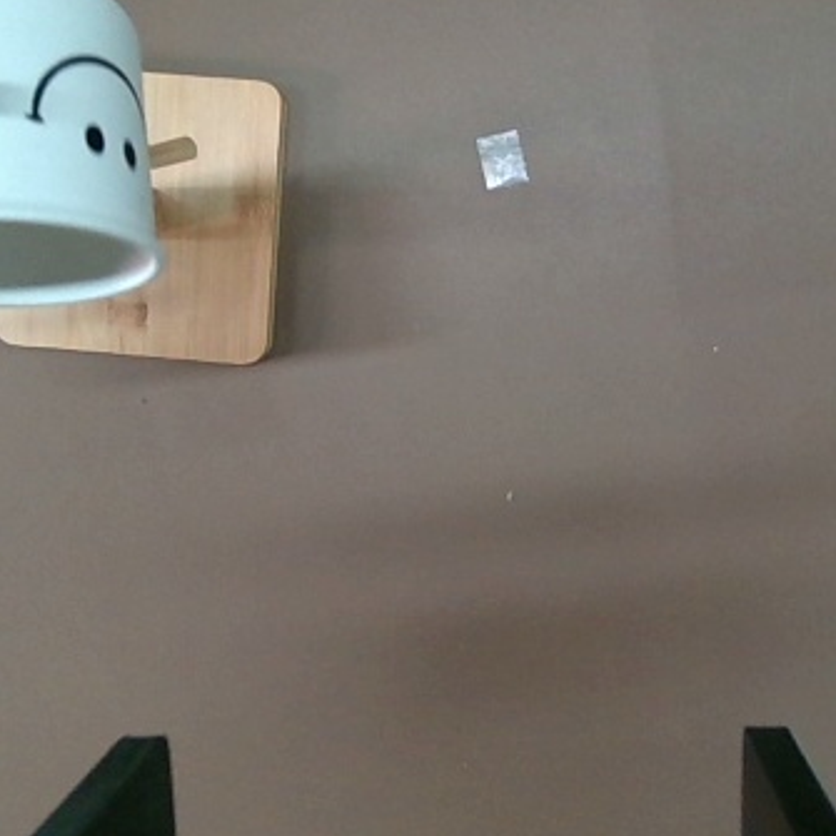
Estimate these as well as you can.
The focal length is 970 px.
[request] Need to align with the tiny white scrap at (507, 160): what's my horizontal and vertical correction? Reply in plain English.
[reply] 0 inches right and 6 inches up, roughly.
[request] In the direction the gripper is pointing, how far off is the tiny white scrap at (507, 160)? Reply in plain English.
[reply] 16 inches in the pointing direction.
